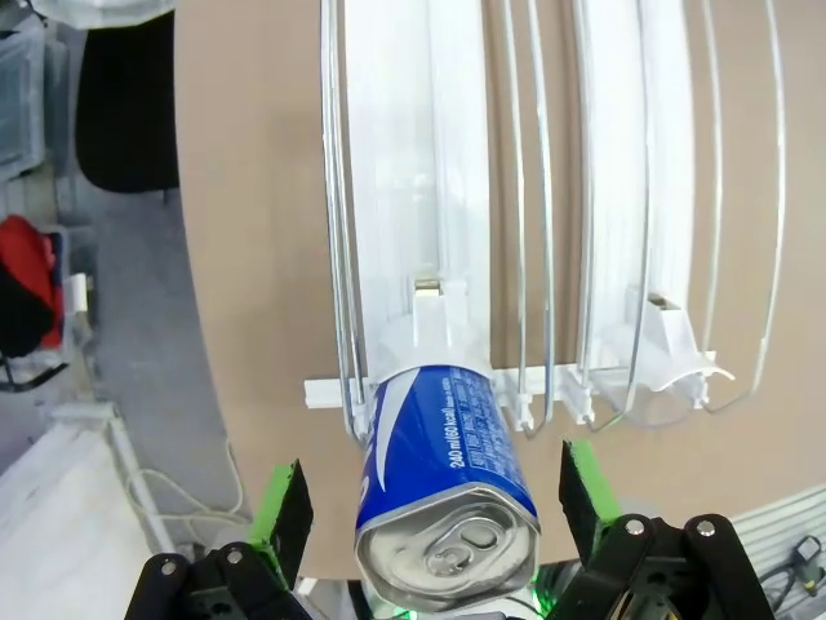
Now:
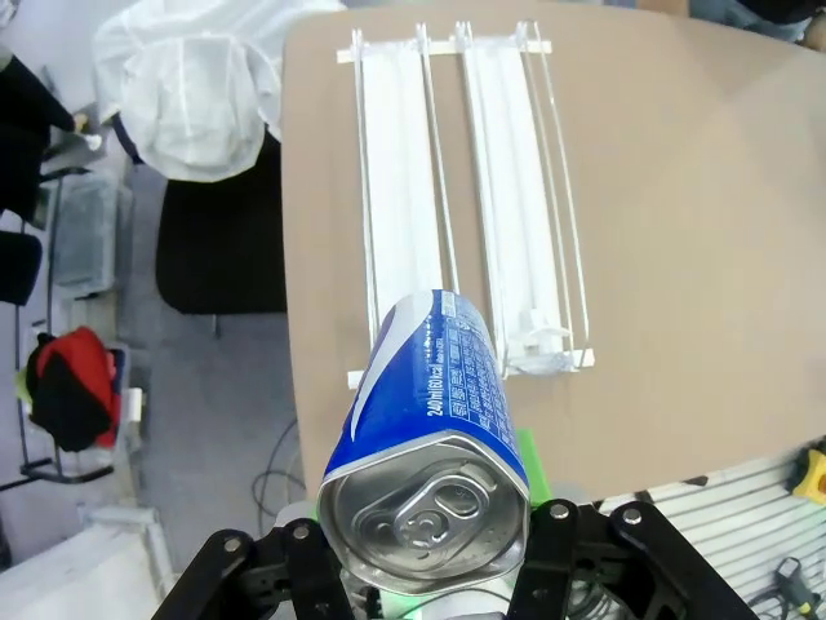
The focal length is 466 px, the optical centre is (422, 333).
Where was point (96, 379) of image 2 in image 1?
[32, 273]
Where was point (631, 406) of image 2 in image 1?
[742, 428]
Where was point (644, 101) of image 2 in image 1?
out of view
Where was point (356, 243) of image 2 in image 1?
[319, 132]
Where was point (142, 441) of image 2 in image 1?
[93, 330]
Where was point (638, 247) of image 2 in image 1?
[803, 193]
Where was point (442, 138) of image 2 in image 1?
out of view
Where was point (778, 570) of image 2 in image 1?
[797, 548]
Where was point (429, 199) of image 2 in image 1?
[476, 48]
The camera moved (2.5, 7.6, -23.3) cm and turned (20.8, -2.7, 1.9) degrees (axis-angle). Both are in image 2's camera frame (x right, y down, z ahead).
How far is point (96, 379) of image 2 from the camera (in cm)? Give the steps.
In image 1: (32, 273)
Lens distortion: too large to triangulate
Depth by eye ≈ 114.6 cm
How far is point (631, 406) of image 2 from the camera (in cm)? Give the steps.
In image 1: (742, 428)
Lens distortion: too large to triangulate
Depth by eye ≈ 46.0 cm
